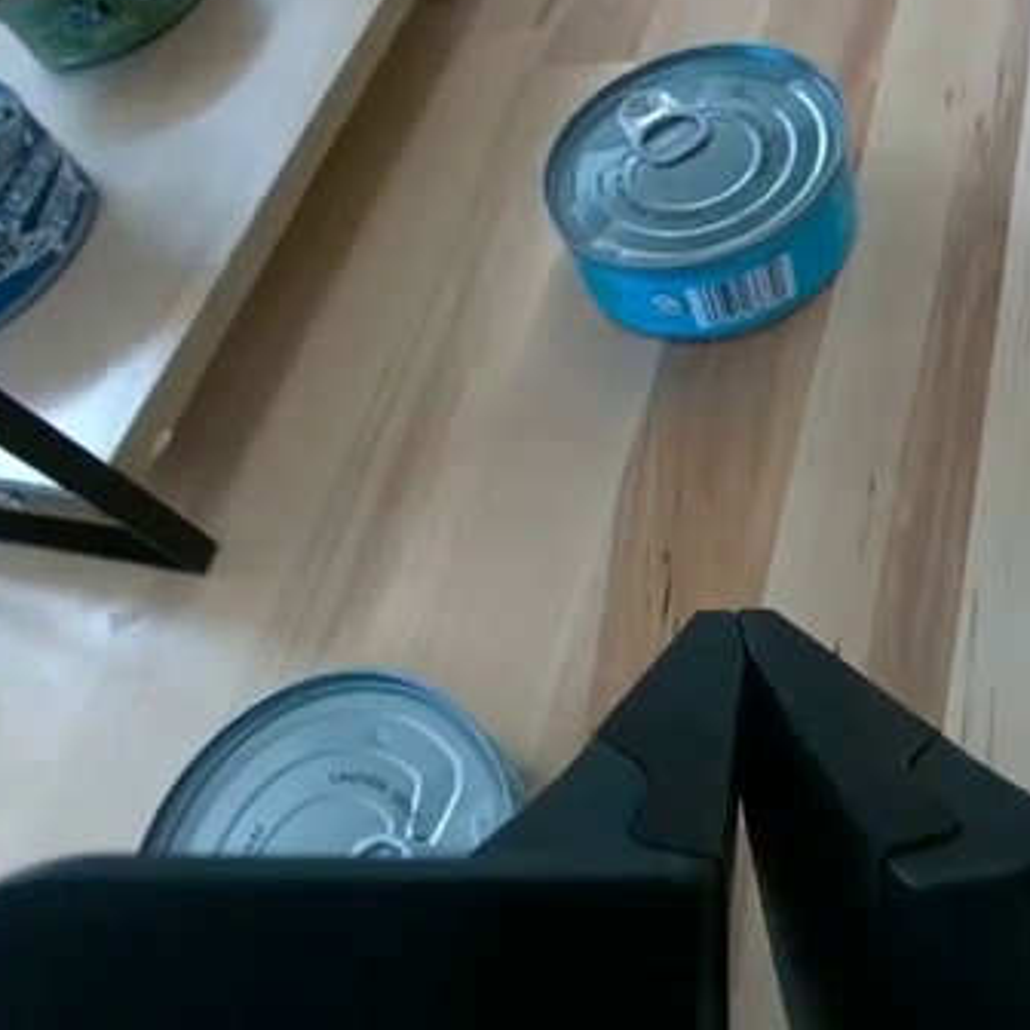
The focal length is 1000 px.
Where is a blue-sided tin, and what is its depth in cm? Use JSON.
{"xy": [697, 188], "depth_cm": 26.2}
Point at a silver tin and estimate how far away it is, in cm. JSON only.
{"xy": [329, 770], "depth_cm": 20.5}
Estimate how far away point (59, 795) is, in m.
0.256
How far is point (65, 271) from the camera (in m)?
0.298
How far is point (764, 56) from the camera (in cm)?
27.9
